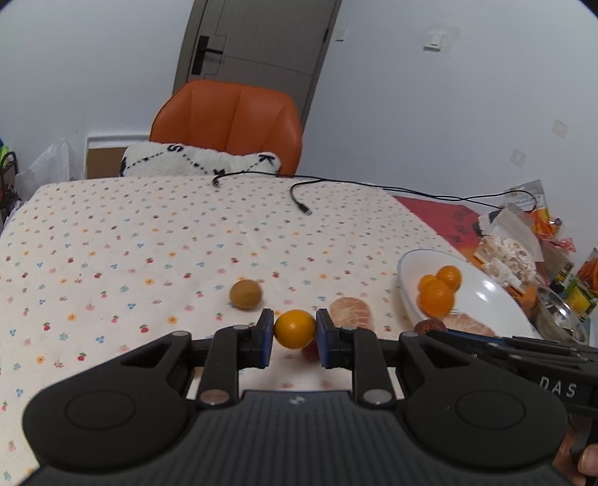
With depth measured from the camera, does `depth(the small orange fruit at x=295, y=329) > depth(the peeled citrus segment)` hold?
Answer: no
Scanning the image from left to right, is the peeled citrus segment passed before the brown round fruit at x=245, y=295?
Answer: no
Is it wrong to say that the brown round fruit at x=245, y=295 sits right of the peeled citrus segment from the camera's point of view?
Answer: yes
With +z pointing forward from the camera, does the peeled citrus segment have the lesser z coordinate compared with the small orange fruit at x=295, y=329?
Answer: no
